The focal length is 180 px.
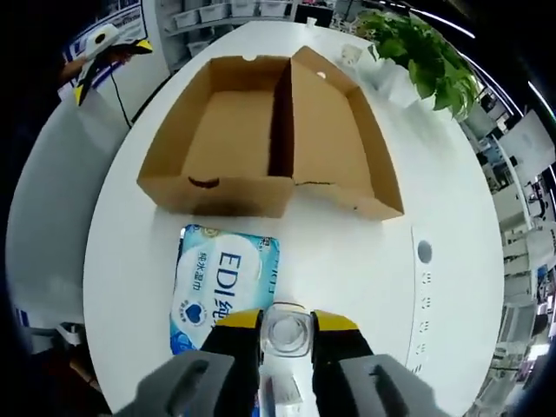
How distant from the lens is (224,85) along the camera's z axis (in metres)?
0.280

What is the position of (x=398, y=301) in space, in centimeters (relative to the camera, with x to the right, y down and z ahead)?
(16.4, 11.2, 21.8)

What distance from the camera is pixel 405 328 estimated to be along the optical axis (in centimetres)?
20.5

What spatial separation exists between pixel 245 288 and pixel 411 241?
261mm

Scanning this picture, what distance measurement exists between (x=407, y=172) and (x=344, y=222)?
19.6 centimetres

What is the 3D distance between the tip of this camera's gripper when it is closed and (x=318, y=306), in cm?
9.2

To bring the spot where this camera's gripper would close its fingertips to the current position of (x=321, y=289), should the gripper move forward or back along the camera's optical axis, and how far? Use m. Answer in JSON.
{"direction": "forward", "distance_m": 0.084}

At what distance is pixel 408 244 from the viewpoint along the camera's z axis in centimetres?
24.6

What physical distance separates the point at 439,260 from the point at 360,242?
0.609ft

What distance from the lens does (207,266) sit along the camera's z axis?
142mm

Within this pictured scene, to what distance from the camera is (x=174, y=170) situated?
0.664 ft

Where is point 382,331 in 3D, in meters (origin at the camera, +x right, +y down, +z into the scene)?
(0.136, 0.150, 0.202)

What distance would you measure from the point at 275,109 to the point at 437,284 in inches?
17.06

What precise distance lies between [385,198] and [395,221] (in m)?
0.050

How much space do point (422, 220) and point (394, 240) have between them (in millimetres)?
89

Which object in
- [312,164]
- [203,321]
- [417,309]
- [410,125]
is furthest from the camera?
[410,125]

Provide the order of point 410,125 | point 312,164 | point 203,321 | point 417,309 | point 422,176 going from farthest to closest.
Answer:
point 410,125, point 422,176, point 417,309, point 312,164, point 203,321

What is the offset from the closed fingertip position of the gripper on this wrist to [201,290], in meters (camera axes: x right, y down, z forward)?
(-0.082, -0.001, 0.006)

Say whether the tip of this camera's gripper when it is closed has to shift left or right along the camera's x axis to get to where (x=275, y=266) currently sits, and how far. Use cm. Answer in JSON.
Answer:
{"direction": "left", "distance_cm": 2.2}

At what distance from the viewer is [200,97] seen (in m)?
0.228

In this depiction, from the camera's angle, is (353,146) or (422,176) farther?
(422,176)

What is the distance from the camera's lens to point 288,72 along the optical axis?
23.2 cm

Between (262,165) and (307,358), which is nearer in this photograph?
(307,358)

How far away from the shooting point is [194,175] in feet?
0.755

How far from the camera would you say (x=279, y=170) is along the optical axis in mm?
222

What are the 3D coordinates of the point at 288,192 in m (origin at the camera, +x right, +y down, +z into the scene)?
(0.002, -0.029, 0.162)

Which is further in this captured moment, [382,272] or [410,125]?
[410,125]
